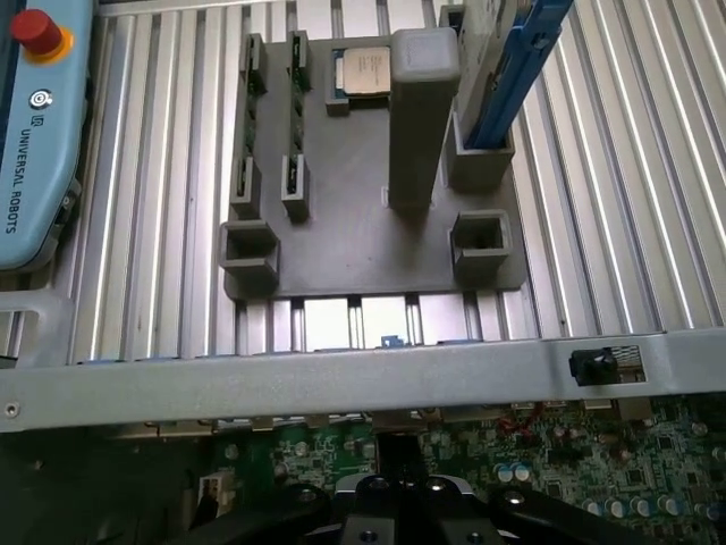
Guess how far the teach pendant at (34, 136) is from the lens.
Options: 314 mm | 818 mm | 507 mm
314 mm
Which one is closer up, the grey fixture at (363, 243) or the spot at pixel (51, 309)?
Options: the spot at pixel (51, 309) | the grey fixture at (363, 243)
the spot at pixel (51, 309)
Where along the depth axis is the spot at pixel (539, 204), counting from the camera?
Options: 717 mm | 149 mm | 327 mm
327 mm
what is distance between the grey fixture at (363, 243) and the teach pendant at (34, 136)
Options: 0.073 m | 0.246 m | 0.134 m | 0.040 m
0.246 m
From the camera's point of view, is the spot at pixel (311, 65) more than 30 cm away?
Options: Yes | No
Yes
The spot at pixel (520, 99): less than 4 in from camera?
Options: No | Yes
No
